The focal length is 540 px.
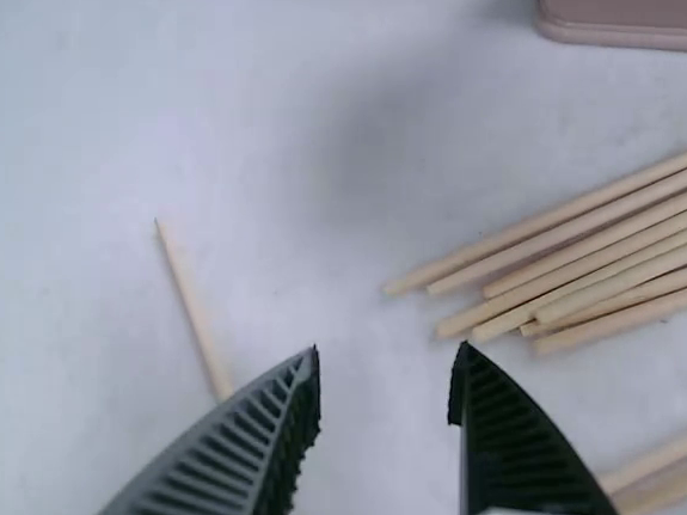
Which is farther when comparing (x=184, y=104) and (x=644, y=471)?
(x=184, y=104)

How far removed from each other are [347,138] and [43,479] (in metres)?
0.178

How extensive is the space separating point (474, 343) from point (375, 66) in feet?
0.436

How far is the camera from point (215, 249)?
0.225 meters

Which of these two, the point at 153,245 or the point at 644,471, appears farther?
the point at 153,245

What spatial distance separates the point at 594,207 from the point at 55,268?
22.4cm

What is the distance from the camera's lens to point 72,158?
271 mm

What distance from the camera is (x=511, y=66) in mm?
222

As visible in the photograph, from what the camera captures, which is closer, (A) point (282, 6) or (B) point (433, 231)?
(B) point (433, 231)

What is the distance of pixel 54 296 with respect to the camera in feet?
0.779

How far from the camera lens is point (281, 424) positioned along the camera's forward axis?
0.100m

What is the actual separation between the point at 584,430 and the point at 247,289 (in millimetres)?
127

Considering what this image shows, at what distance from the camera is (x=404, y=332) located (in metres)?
0.188

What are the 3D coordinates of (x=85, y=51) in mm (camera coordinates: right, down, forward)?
(-143, -114, 303)

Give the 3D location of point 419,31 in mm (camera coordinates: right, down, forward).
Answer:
(34, -101, 243)

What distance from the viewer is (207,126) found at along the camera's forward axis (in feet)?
0.835

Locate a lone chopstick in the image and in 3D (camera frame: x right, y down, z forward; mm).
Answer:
(190, 311), at (-60, 21, 214)

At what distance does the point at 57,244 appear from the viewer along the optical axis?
250 millimetres
